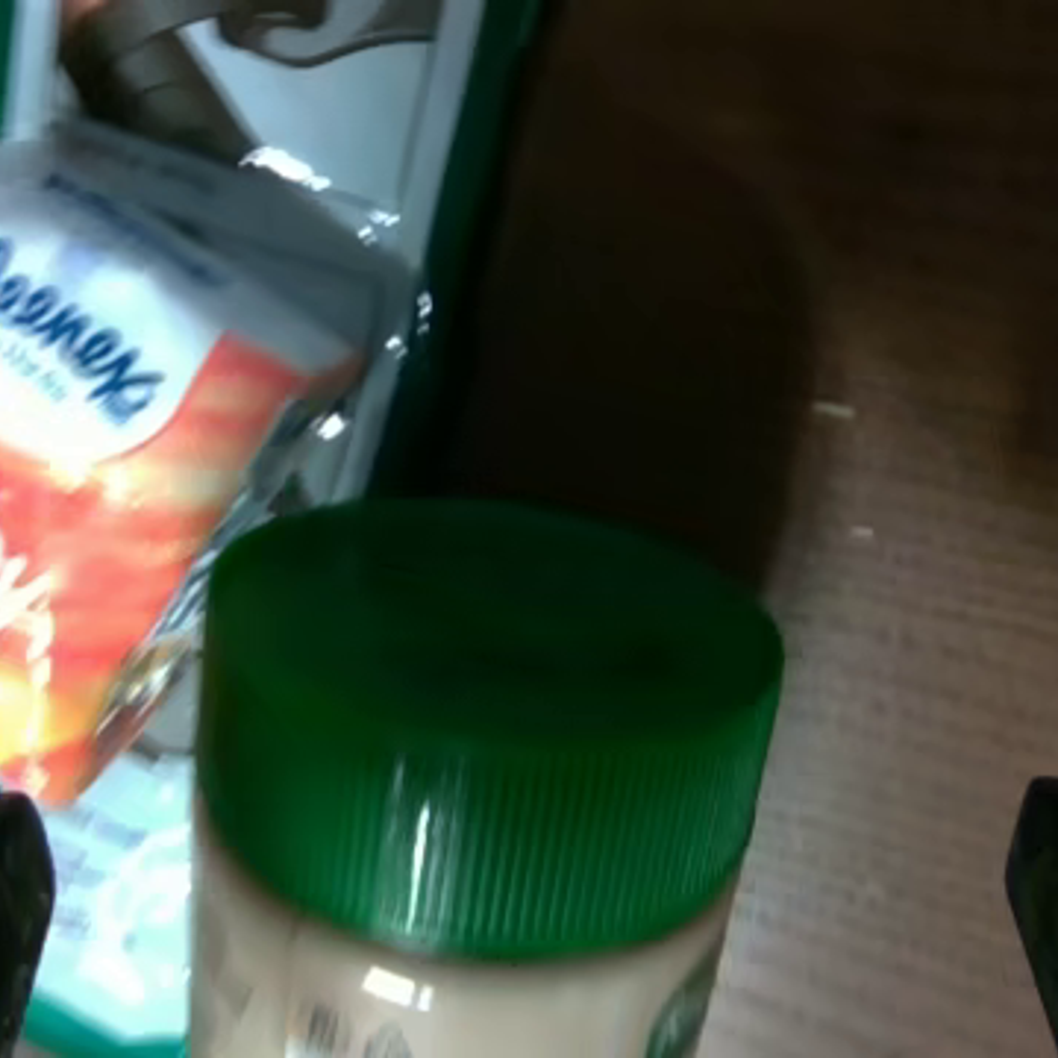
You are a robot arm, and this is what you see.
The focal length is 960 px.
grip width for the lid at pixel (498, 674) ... 6 cm
